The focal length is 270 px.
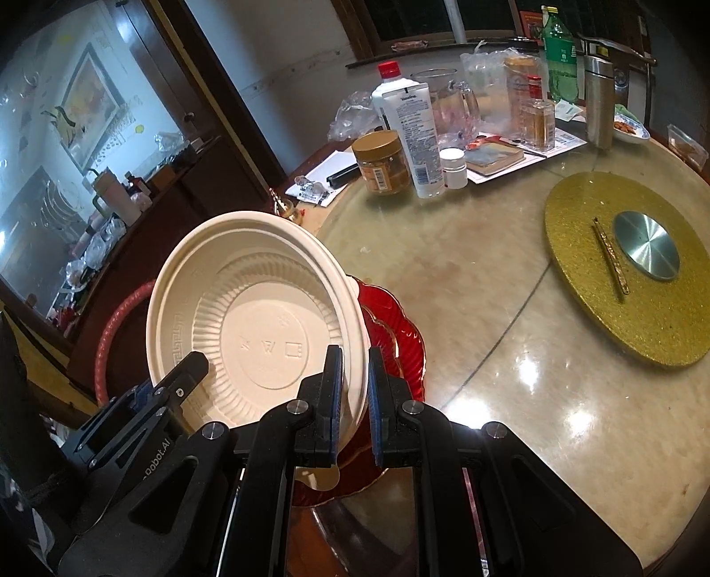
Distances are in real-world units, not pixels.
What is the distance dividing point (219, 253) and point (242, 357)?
7.1 cm

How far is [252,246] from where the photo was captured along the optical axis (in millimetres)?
154

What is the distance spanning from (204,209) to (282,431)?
1.279 m

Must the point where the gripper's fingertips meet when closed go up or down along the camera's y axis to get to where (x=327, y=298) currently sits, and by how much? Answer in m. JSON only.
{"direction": "up", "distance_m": 0.032}

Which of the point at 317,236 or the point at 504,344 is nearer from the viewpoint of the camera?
the point at 504,344

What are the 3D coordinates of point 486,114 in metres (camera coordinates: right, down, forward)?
(0.240, -0.315, 0.372)

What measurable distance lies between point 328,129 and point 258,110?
503mm

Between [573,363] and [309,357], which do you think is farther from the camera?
[573,363]

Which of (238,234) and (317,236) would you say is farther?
(317,236)

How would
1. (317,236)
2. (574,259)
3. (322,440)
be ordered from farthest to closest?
(317,236), (574,259), (322,440)

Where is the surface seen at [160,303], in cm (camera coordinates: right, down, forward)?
(-12.6, 0.9, 14.8)

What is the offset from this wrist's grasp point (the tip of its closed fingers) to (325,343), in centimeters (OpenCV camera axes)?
(-1.7, -0.6, 2.7)

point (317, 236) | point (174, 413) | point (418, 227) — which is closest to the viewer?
point (174, 413)

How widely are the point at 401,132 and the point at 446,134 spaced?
146 millimetres

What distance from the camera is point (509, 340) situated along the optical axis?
23.6 centimetres

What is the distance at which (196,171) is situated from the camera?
40.16 inches

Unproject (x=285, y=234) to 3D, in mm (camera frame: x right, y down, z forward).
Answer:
(-33, -28, 132)

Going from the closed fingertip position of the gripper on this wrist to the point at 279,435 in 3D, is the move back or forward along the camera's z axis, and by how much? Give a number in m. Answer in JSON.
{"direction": "back", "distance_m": 0.061}

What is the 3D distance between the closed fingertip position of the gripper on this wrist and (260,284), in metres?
0.085

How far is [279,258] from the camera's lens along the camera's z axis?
0.519 feet

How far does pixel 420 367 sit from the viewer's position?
0.177 metres

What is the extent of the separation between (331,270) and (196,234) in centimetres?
8.9

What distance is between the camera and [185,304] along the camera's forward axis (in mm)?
161

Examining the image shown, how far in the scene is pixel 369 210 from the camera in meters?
0.424

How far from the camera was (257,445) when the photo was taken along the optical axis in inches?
2.46

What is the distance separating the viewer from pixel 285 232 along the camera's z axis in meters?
0.130

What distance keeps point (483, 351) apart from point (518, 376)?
1.76 inches
